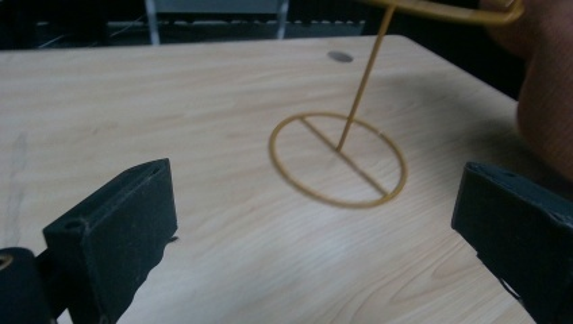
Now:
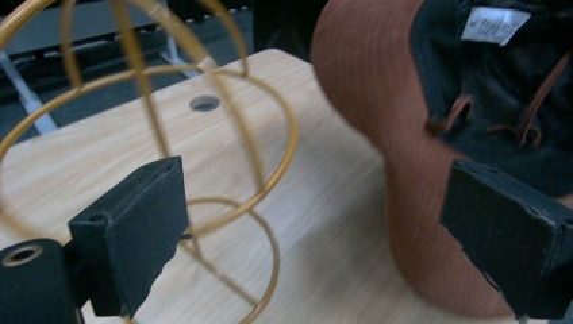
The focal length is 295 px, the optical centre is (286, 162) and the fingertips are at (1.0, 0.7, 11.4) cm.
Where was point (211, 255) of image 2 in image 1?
[347, 153]
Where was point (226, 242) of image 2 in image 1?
[359, 148]
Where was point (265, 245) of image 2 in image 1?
[393, 160]
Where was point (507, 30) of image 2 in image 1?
out of view
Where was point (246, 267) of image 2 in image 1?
[377, 169]
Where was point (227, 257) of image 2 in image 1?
[361, 157]
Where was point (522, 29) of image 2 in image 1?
out of view
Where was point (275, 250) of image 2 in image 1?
[402, 166]
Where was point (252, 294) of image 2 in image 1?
[384, 187]
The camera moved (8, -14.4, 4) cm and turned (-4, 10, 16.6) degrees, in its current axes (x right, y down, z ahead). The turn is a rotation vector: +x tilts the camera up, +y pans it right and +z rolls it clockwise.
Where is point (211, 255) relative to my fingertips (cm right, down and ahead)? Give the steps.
In image 1: (347, 153)
Lens distortion: small
Corrected for the turn = (347, 153) rotated by (4, -10, -16.6) degrees = (288, 123)
Parallax in y = 123 - 255 = -132 px
Pixels from centre = 123 - 162 = -39 px
Depth = (focal length × move down - pixels from centre × move ahead) / parallax = (295 × (-14.4) - (-39) × 4) / (-132) = (-4248 - (-156)) / (-132) = -4092 / (-132) = 31.0 cm
Right of the camera ≈ -8.0 cm
Down from the camera ≈ 9.9 cm
Offset = (right, down, depth) - fingertips = (-8.0, 9.9, 31.0) - (1.0, 0.7, 11.4) = (-9.0, 9.2, 19.6) cm
Between the fingers? no
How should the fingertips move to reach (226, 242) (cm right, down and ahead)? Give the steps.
In image 1: (359, 148)
Lens distortion: small
Corrected for the turn = (359, 148) rotated by (4, -10, -16.6) degrees = (297, 115)
Parallax in y = 115 - 242 = -127 px
Pixels from centre = 115 - 162 = -47 px
Depth = (focal length × move down - pixels from centre × move ahead) / parallax = (295 × (-14.4) - (-47) × 4) / (-127) = (-4248 - (-188)) / (-127) = -4060 / (-127) = 32.0 cm
Right of the camera = (x - centre x) × depth / focal length = (226 - 286) × 32.0 / 295 = -6.5 cm
Down from the camera = (y - centre y) × depth / focal length = (242 - 162) × 32.0 / 295 = 8.7 cm
Offset = (right, down, depth) - fingertips = (-6.5, 8.7, 32.0) - (1.0, 0.7, 11.4) = (-7.5, 8.0, 20.6) cm
Between the fingers? no
